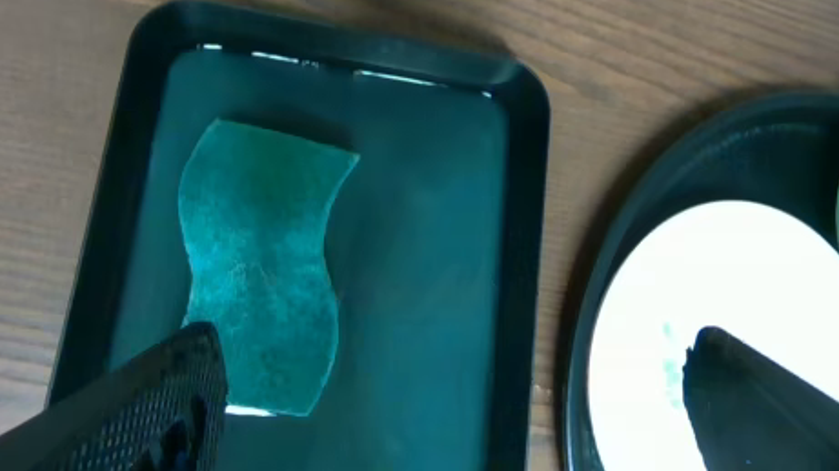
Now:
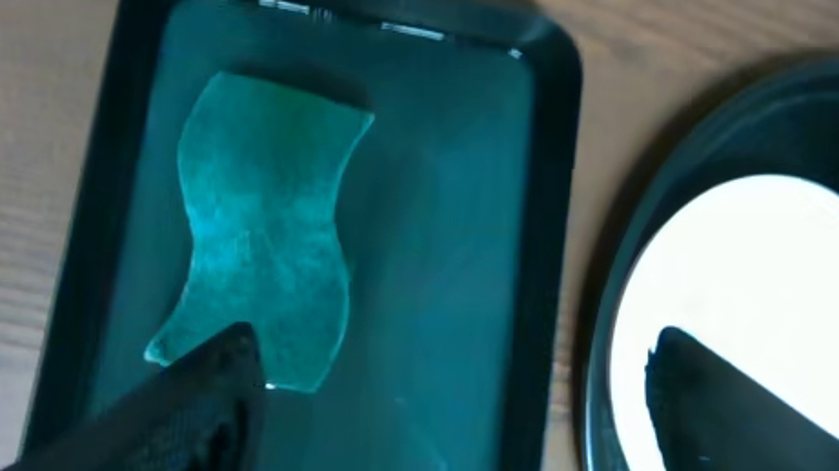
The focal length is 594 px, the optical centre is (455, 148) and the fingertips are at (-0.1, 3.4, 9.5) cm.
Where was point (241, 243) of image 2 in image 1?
[237, 275]
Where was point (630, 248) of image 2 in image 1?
[603, 272]
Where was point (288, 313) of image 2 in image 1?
[281, 341]
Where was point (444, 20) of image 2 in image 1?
[421, 67]
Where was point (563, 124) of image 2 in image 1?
[533, 159]
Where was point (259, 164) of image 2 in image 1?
[253, 203]
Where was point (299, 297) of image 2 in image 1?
[291, 326]
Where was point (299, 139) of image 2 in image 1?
[289, 179]
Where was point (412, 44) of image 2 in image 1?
[393, 89]
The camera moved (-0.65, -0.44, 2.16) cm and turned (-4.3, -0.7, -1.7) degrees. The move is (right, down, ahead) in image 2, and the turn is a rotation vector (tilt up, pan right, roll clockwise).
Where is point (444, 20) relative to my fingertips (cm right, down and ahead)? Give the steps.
In image 1: (421, 67)
Lens distortion: small, but the point shifts too little to triangulate reliably
Depth by eye ≈ 27.3 cm
Right of the camera = (x - centre x) · depth / focal length = (444 - 455) · 27.3 / 594 = -0.5 cm
Down from the camera = (y - centre y) · depth / focal length = (20 - 148) · 27.3 / 594 = -5.9 cm
From the fingertips = (right, down, depth) - fingertips = (-0.5, -5.9, 27.3) - (-0.1, 3.4, 9.5) = (-0.4, -9.3, 17.8) cm
Would closing now pinch that exact spot? no
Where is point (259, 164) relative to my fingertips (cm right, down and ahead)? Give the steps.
In image 1: (253, 203)
Lens distortion: small
Corrected for the turn = (253, 203) rotated by (4.3, 0.7, 1.7) degrees = (261, 152)
Parallax in y = 152 - 164 = -12 px
Pixels from centre = 152 - 148 = 4 px
Depth = (focal length · move down - pixels from centre · move ahead) / parallax = (594 · (-0.44) - 4 · 2.16) / (-12) = (-261.36 - 8.64) / (-12) = -270 / (-12) = 22.5 cm
Right of the camera = (x - centre x) · depth / focal length = (259 - 455) · 22.5 / 594 = -7.4 cm
Down from the camera = (y - centre y) · depth / focal length = (164 - 148) · 22.5 / 594 = 0.6 cm
From the fingertips = (right, down, depth) - fingertips = (-7.4, 0.6, 22.5) - (-0.1, 3.4, 9.5) = (-7.3, -2.8, 13.0) cm
Would closing now pinch that exact spot? no
